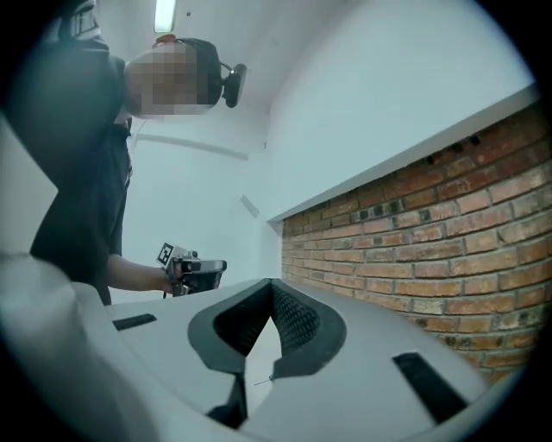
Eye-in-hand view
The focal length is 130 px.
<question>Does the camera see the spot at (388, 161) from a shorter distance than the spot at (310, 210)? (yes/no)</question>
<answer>Yes.</answer>
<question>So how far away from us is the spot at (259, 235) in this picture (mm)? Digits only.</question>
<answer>1086</answer>
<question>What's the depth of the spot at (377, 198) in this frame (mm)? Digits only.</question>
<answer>458</answer>
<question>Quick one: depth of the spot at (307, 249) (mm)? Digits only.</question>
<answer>819</answer>
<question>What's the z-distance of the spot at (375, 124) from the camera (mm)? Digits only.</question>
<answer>336</answer>
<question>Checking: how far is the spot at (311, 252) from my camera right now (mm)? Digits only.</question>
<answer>779</answer>
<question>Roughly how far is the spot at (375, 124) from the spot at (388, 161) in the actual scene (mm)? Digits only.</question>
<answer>153</answer>
